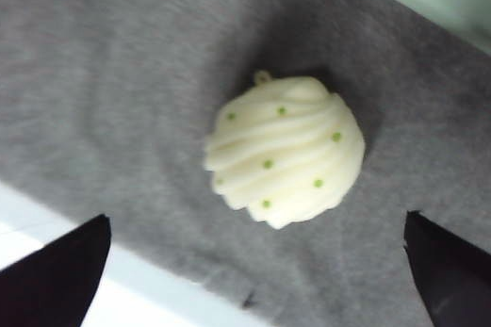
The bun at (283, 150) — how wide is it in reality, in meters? approx. 0.05m
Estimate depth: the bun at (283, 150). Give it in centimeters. approx. 14cm
